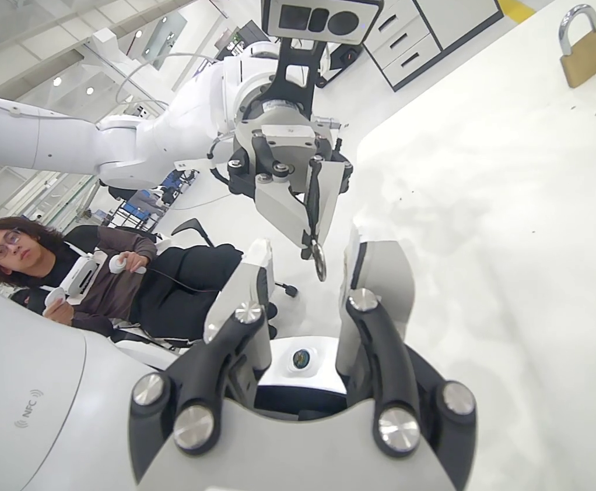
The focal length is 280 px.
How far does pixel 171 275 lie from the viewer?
118.9cm

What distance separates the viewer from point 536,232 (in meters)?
0.21

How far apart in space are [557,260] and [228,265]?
3.629 feet

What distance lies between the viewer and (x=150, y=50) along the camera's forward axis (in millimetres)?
4859

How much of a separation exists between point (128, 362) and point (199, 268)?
83.3 cm

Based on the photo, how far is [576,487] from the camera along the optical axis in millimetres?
125

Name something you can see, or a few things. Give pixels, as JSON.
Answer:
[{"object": "key", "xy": [319, 264]}]

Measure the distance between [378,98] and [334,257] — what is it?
1.55 m

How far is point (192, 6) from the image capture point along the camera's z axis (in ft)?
15.42

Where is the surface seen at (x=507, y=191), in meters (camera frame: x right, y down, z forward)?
(0.185, -0.047, 0.240)

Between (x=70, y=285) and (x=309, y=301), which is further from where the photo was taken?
(x=309, y=301)

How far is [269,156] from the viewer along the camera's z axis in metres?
0.18

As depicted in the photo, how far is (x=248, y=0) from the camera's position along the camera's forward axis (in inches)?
187.84

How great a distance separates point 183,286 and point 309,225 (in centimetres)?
116.1

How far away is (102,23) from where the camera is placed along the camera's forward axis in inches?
150.10

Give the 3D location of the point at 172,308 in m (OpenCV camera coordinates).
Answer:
(-0.502, 0.259, 1.117)

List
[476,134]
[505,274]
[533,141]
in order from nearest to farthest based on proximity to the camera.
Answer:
[505,274], [533,141], [476,134]

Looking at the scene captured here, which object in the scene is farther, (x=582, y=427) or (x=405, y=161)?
(x=405, y=161)
